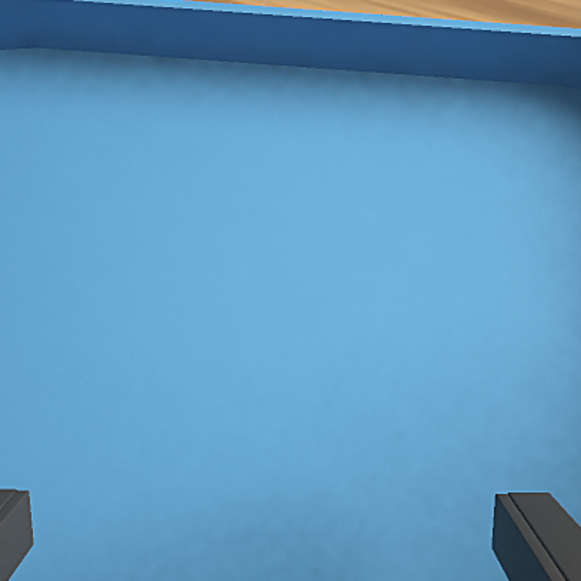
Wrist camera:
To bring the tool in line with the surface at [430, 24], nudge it right.
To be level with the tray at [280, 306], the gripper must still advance 0.052 meters.
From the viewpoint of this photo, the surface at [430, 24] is 0.149 meters away.
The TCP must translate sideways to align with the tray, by 0.002 meters right.
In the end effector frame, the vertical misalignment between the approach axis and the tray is 0.027 meters up.
